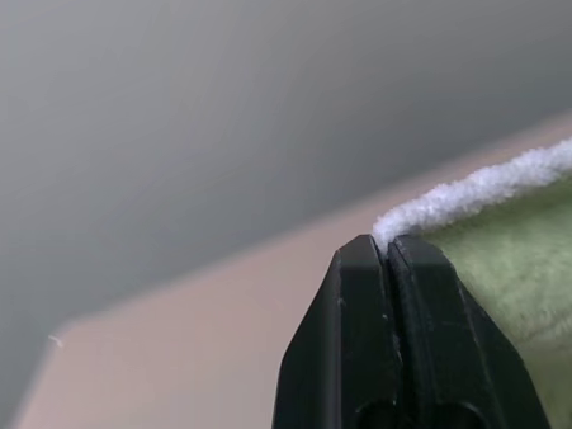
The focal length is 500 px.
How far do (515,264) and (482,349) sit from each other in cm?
4.3

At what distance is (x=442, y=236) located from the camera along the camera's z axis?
0.096m

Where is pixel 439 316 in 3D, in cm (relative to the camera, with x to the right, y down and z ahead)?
(2.1, 1.4, 6.6)

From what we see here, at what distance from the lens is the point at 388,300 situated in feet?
0.245

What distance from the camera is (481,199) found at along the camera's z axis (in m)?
0.090

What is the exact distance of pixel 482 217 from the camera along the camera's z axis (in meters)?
0.095

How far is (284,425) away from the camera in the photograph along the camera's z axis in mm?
61

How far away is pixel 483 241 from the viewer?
98 millimetres

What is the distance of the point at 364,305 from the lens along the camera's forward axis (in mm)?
72

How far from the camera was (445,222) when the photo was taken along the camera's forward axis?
0.091 metres

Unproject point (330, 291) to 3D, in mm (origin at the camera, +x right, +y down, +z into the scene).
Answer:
(7, 12, 79)

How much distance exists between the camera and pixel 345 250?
0.289 ft

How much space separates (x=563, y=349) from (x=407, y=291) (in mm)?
59

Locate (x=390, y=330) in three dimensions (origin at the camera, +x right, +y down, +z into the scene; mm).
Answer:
(14, 16, 68)
